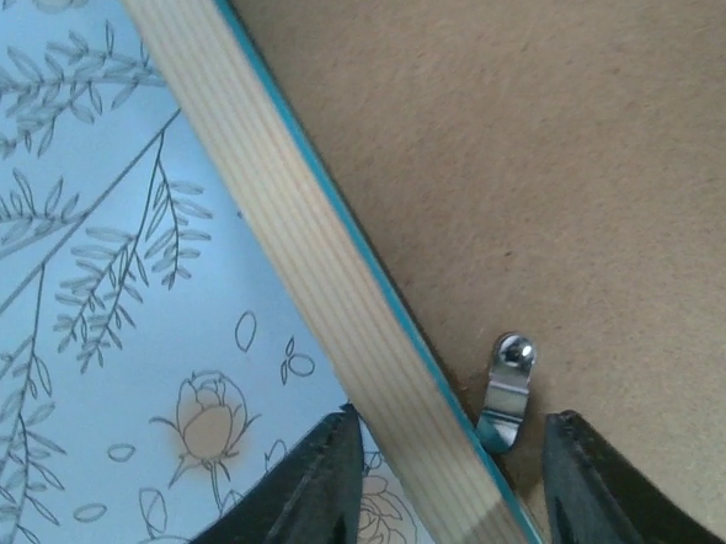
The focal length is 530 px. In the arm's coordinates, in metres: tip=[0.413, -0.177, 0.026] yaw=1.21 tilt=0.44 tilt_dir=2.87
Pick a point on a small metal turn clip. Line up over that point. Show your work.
Small metal turn clip: at (508, 390)
Spot straight below the gripper: (451, 439)
Offset right in the picture ≈ 0.011 m
Offset up in the picture ≈ 0.005 m
Picture right, in the arm's axes = (cos(yaw), sin(yaw)) = (cos(1.21), sin(1.21)) = (0.353, 0.936)
Picture up, in the arm's axes = (-sin(yaw), cos(yaw)) = (-0.936, 0.353)
Move = offset right × picture right + offset up × picture up = 0.011 × (0.353, 0.936) + 0.005 × (-0.936, 0.353) = (-0.001, 0.012) m
Target = tip + move = (0.413, -0.177) + (-0.001, 0.012) = (0.412, -0.165) m
Length of the move = √((-0.001)² + 0.012²) = 0.012 m
Lined up before the move (within 0.02 m)? 0.012 < 0.02, so yes
